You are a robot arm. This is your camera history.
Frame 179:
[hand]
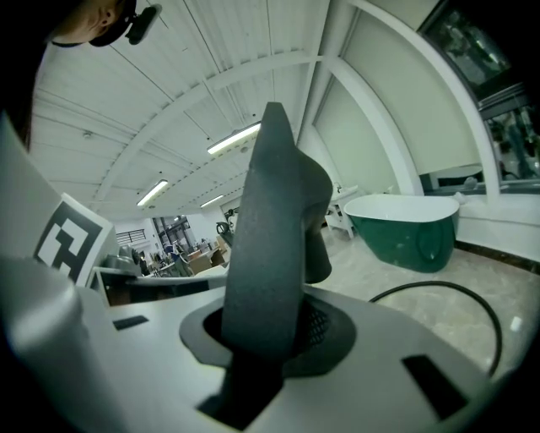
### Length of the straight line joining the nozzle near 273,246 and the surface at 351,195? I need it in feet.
7.7

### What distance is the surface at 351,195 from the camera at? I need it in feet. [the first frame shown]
6.3

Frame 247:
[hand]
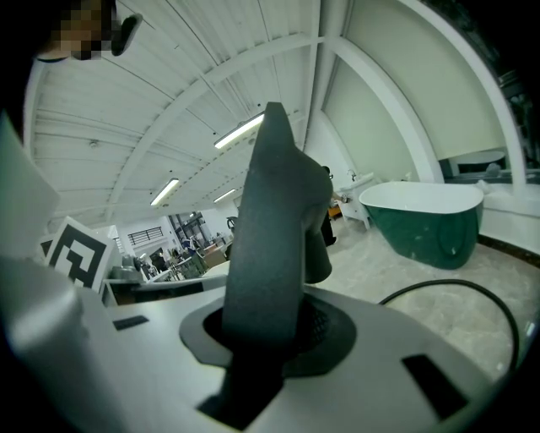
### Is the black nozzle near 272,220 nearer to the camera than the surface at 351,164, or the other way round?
black nozzle near 272,220

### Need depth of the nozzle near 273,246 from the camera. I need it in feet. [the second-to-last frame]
0.2

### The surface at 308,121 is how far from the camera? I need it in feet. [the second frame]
9.5

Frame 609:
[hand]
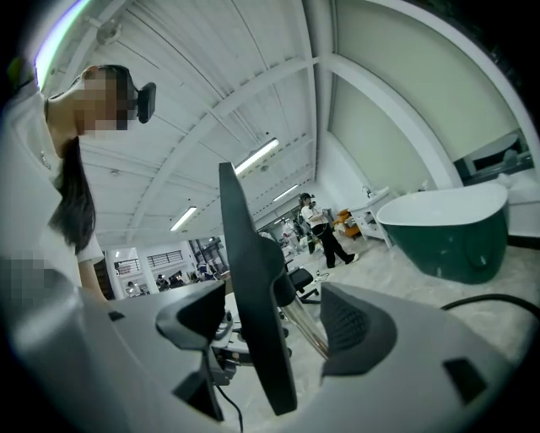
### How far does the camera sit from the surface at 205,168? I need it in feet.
7.6

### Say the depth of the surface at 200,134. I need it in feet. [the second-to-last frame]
6.5

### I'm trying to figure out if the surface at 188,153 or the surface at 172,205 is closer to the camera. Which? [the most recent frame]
surface at 188,153

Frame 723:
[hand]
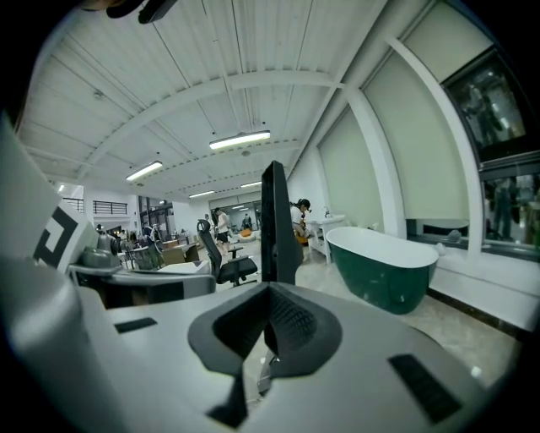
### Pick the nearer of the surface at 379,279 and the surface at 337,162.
surface at 379,279

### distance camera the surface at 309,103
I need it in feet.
5.8

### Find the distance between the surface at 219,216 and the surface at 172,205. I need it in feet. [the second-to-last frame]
6.5

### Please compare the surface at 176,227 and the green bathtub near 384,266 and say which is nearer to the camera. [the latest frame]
green bathtub near 384,266

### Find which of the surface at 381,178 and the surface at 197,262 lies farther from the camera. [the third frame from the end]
surface at 197,262

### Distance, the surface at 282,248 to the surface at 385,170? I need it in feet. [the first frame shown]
7.0

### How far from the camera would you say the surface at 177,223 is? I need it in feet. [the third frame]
9.6

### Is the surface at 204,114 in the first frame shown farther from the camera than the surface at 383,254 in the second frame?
yes

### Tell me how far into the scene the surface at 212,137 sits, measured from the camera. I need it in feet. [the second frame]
7.3

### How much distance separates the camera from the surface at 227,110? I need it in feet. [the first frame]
5.7

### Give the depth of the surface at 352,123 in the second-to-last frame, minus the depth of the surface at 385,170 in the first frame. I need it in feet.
0.9

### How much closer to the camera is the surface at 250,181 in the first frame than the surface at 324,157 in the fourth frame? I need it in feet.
8.3

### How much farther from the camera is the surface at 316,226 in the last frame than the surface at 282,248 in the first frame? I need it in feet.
7.7

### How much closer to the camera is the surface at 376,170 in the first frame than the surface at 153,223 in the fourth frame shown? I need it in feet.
8.6

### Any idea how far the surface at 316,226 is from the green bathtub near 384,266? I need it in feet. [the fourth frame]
5.4

